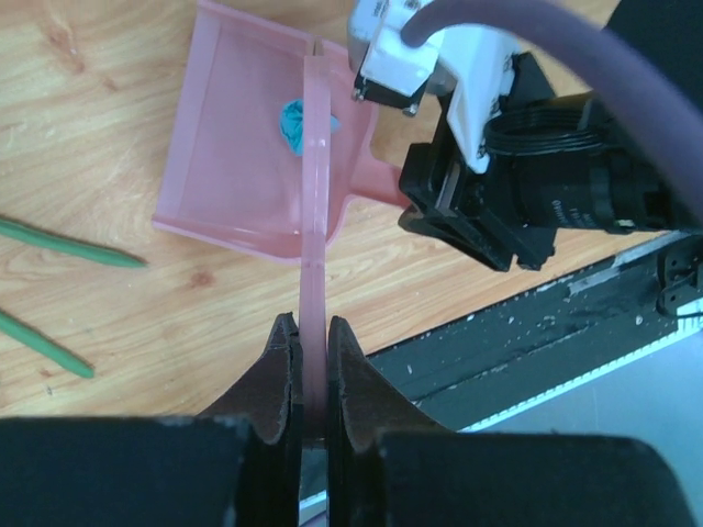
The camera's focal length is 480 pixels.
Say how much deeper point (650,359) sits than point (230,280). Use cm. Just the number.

17.7

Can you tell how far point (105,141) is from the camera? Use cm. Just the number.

29.5

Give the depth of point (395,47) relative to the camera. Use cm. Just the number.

13.2

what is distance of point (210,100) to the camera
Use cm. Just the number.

30.7

